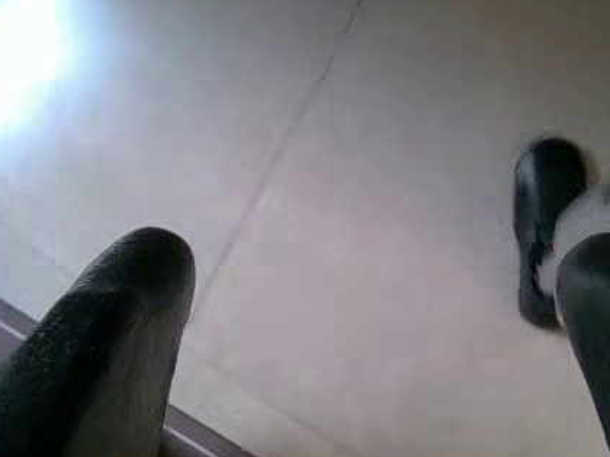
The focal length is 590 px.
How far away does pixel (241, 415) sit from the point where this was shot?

0.704 metres

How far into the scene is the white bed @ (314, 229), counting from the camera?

white bed not found

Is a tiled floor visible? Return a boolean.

true

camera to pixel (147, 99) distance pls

0.692 metres

